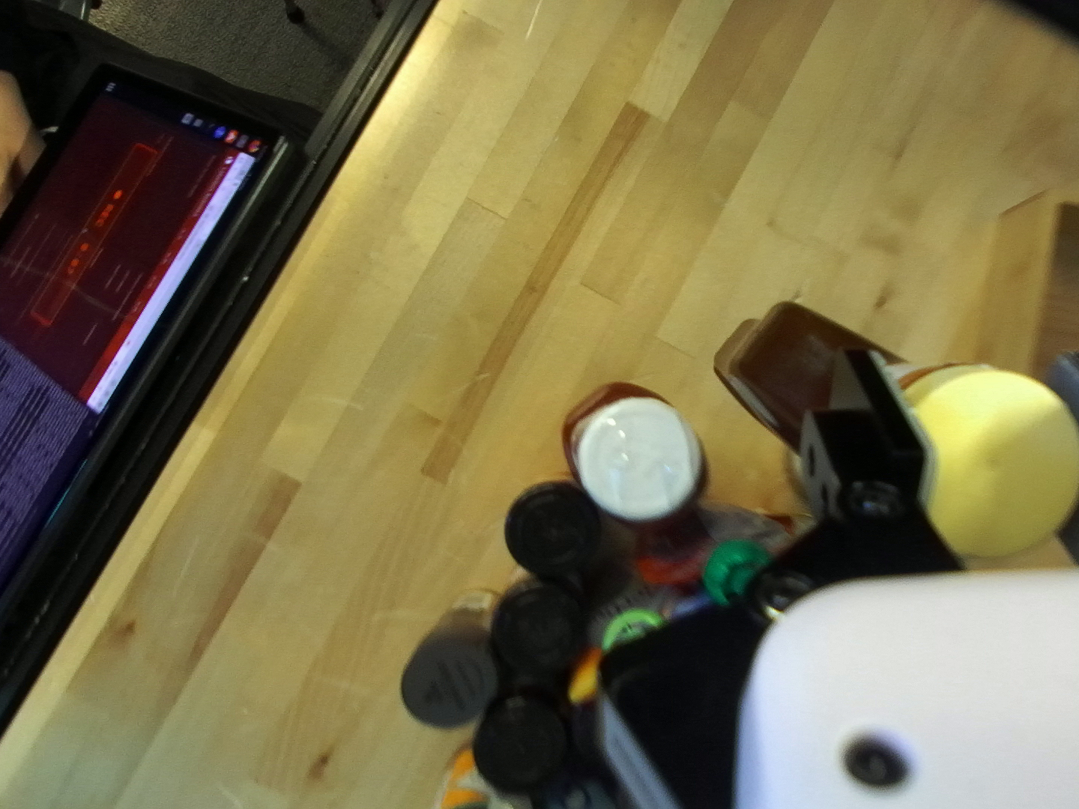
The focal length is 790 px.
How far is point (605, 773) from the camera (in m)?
0.37
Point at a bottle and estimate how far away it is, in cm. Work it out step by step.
Location: (449, 678)
Edges: (409, 661), (493, 658)
Span in pixels = √((493 − 409)² + (661 − 658)²) = 84 px
Real span ≈ 3.8 cm
Distance from the camera = focal length × real span / span in pixels = 790 × 3.8 / 84 = 35.7 cm
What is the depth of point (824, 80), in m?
0.50
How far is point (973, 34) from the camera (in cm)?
51.0
